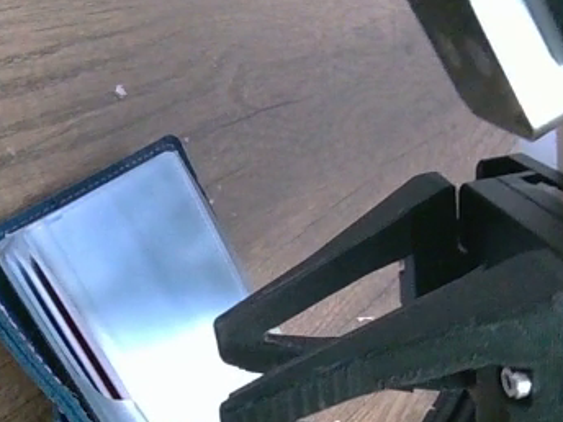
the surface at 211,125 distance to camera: 0.286 meters.
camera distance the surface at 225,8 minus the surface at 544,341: 0.195 meters.
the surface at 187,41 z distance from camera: 0.287 meters.
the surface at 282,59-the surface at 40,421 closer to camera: The surface at 40,421.
